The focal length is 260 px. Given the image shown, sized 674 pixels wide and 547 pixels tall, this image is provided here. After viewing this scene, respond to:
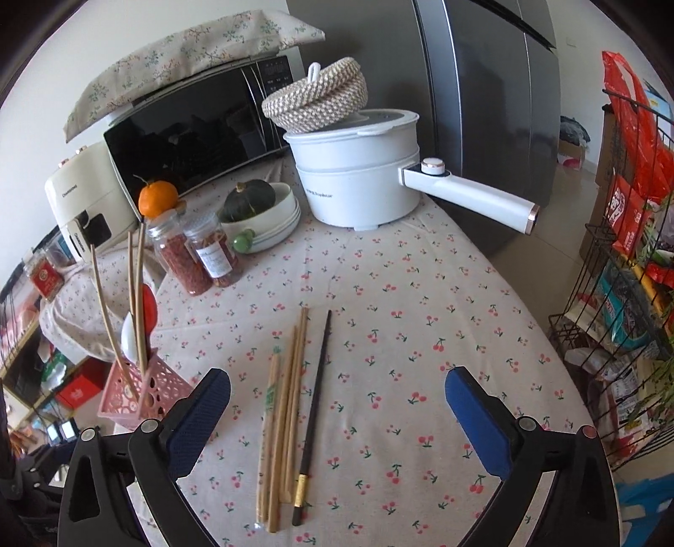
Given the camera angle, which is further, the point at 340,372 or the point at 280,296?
the point at 280,296

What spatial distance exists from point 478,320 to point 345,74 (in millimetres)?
369

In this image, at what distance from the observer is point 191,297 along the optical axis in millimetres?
403

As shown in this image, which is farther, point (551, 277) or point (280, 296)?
point (551, 277)

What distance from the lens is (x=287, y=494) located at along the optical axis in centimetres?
17.8

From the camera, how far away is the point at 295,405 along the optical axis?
24.3cm

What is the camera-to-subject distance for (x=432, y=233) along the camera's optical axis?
0.398m

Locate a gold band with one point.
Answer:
[301,485]

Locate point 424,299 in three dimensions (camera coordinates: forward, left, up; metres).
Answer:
(0.311, -0.106, -0.005)

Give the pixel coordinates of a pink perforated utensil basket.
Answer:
(138,393)

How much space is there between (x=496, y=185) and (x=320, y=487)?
714mm

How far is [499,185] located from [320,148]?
1.644ft

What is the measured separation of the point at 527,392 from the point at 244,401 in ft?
0.979

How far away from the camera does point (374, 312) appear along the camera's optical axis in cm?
31.4

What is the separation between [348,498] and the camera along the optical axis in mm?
171

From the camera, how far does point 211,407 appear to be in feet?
0.285

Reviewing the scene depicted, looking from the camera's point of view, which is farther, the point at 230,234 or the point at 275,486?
the point at 230,234

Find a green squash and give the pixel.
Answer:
[257, 210]

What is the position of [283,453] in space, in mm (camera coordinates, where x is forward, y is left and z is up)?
(207, 52, -147)

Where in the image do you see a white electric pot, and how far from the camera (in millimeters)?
(358, 181), 361 millimeters

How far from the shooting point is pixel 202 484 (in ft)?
0.620
